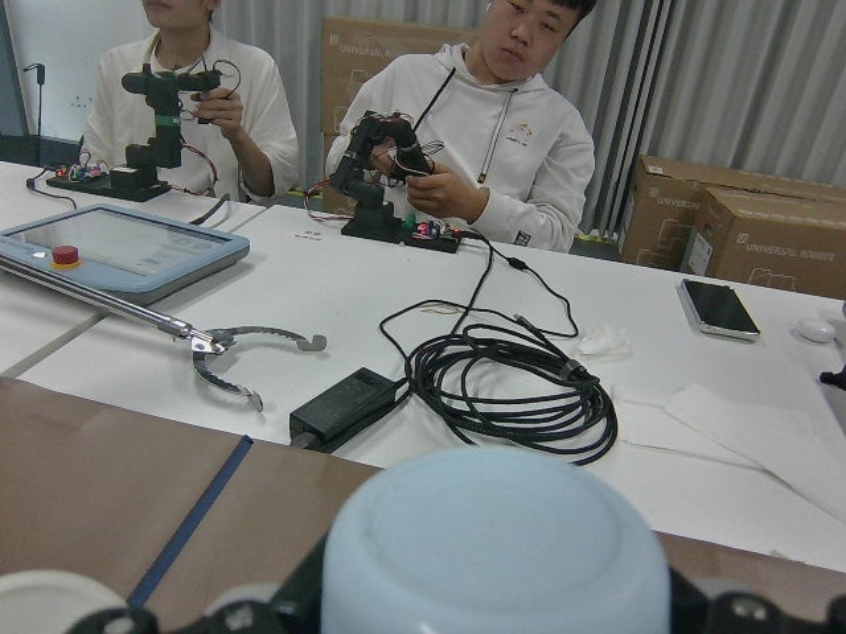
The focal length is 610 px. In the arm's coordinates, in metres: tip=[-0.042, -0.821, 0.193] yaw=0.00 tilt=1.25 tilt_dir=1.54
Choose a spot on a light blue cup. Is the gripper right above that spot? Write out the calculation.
Light blue cup: pixel (468, 540)
Spot straight below the gripper: (470, 538)
Gap right in the image ≈ -0.006 m
Gap up in the image ≈ -0.029 m
Image right, in the arm's axes = (cos(yaw), sin(yaw)) = (cos(0.00), sin(0.00)) = (1.000, 0.000)
Image up, in the arm's axes = (-sin(yaw), cos(yaw)) = (0.000, 1.000)
Move = gap right × image right + gap up × image up = -0.006 × (1.000, 0.000) + (-0.029) × (0.000, 1.000) = (-0.006, -0.029) m
Target = tip + move = (-0.042, -0.821) + (-0.006, -0.029) = (-0.048, -0.850) m
Distance to move = √((-0.006)² + (-0.029)²) = 0.030 m
Lined up (within 0.02 m)? 0.030 ≥ 0.02, so no
